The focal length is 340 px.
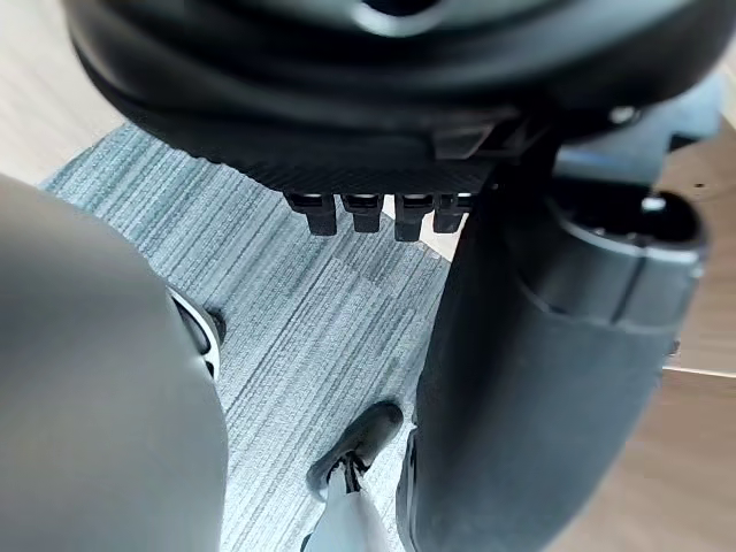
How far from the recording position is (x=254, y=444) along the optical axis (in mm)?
554

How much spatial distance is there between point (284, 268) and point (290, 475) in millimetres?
344

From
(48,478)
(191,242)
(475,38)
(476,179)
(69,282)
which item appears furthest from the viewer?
(191,242)

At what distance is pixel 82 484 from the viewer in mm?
99

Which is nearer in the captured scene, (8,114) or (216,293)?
(8,114)

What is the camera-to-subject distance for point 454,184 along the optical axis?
0.069 meters

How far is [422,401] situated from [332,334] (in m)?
0.540

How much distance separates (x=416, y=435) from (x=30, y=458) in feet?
0.336

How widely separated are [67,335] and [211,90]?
4.50 inches

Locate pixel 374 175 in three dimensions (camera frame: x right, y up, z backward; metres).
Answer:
(-0.002, 0.022, -0.064)

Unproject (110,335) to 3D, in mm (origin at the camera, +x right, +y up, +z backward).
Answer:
(-103, -16, -129)

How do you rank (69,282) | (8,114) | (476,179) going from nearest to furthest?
(476,179)
(69,282)
(8,114)

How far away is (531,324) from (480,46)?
3.4 centimetres

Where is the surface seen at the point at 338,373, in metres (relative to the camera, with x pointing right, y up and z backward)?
(-0.079, -0.140, -0.599)

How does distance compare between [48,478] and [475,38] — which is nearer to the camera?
[475,38]

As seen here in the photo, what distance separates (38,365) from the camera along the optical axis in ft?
0.327

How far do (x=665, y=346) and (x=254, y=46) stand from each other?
0.065 m

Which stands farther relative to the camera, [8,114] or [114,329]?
[8,114]

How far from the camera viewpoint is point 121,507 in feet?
0.360

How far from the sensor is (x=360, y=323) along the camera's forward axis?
2.024 feet

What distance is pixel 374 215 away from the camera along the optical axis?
131 mm

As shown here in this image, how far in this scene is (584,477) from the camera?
5.7cm

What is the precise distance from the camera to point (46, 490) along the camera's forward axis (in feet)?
0.293
